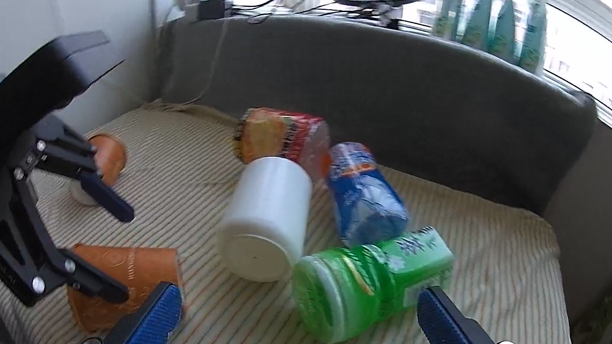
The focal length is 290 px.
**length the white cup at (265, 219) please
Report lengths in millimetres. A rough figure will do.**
115

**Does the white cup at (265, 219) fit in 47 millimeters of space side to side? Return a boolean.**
false

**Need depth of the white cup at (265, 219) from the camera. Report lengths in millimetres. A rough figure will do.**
211

